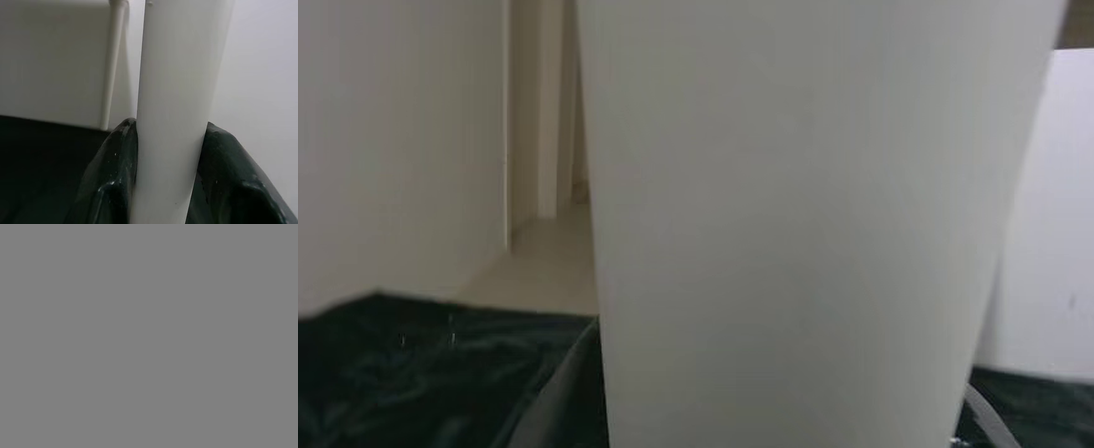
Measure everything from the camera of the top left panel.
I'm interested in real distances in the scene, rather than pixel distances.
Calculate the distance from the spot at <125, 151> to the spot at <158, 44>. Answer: 4.1cm
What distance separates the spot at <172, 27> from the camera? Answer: 6.6cm
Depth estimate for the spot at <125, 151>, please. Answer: 6.8cm
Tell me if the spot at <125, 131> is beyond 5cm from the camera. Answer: yes
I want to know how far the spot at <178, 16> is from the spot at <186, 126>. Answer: 3.9cm
